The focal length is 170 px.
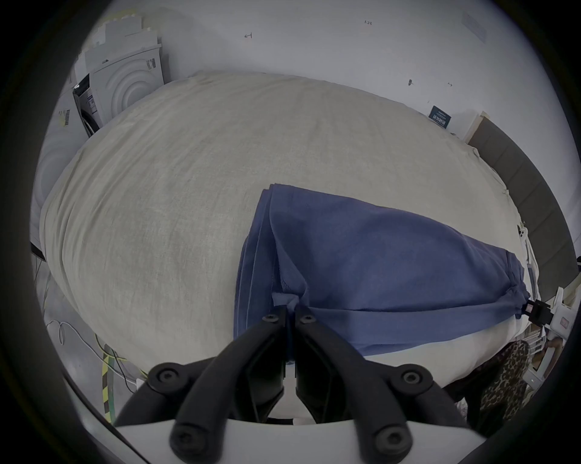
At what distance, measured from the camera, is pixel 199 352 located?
9.6cm

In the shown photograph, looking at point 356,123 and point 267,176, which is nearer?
point 267,176

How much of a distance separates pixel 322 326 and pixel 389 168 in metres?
0.260

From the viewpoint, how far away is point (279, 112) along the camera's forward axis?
285mm

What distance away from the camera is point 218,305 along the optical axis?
0.381 feet

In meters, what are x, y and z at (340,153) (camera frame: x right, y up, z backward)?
(0.073, 0.118, -0.232)

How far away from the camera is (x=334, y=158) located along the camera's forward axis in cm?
22.2

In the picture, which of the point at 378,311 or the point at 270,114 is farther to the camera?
the point at 270,114

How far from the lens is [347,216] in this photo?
0.156 meters

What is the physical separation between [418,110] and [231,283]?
1.330 metres

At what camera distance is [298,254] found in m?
0.138

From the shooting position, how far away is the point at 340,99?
41.3cm

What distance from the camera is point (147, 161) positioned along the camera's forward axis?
190 millimetres

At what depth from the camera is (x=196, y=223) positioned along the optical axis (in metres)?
0.148

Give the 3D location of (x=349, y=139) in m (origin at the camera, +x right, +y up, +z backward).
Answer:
(0.102, 0.163, -0.260)

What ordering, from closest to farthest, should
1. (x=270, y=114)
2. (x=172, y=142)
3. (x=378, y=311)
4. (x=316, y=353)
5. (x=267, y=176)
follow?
(x=316, y=353), (x=378, y=311), (x=267, y=176), (x=172, y=142), (x=270, y=114)

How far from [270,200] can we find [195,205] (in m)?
0.081

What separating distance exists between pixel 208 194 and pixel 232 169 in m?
0.045

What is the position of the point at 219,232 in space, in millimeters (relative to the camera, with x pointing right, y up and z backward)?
(-64, 0, -147)

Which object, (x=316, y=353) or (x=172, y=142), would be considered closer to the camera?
(x=316, y=353)

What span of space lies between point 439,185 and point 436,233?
170mm

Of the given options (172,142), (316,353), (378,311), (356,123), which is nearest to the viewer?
(316,353)

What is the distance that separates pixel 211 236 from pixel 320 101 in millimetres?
437
